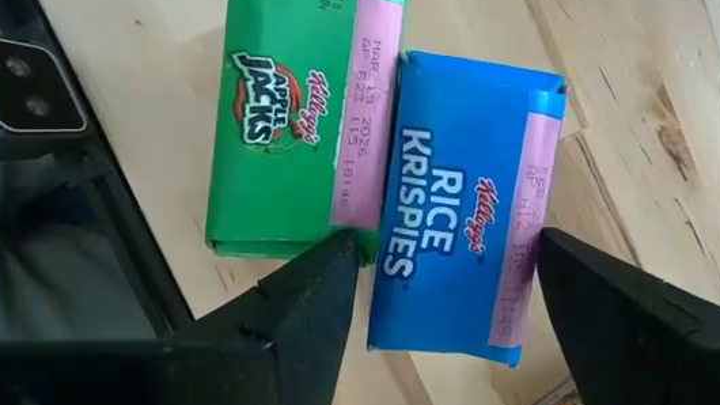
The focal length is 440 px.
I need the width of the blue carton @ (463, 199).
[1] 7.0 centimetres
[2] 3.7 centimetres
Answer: 2
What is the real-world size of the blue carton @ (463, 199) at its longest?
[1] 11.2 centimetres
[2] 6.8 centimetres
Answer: 2
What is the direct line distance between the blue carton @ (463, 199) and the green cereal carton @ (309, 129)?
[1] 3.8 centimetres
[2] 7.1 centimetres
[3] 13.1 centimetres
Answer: 1
